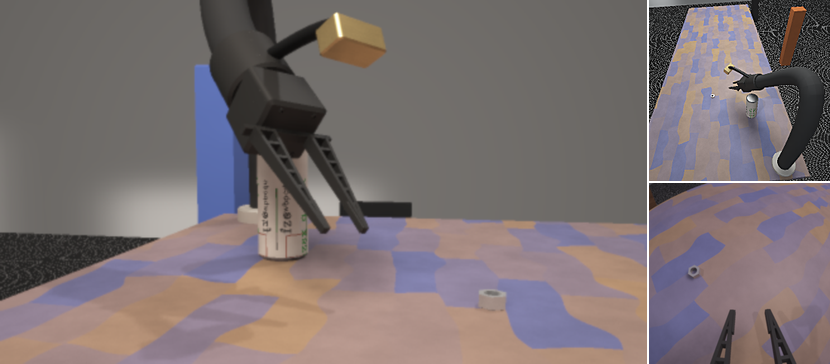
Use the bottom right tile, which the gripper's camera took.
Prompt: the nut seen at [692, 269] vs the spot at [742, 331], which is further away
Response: Farther: the nut seen at [692, 269]

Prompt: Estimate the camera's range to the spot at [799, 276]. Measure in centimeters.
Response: Its depth is about 21 centimeters.

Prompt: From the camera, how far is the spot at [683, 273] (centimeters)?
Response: It's 20 centimeters away.

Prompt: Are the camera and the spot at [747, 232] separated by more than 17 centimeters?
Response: Yes

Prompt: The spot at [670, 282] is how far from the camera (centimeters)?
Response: I'd say 19 centimeters.

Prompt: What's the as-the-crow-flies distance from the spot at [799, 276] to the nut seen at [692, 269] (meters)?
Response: About 0.20 meters, straight-line.

